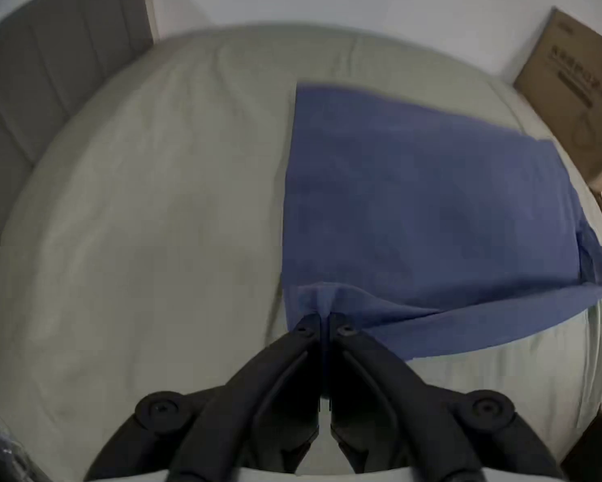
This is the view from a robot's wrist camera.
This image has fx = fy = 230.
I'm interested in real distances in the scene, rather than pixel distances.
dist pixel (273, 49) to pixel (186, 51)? about 0.233 metres
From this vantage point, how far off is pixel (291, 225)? about 0.187 metres
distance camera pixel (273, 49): about 0.366 metres
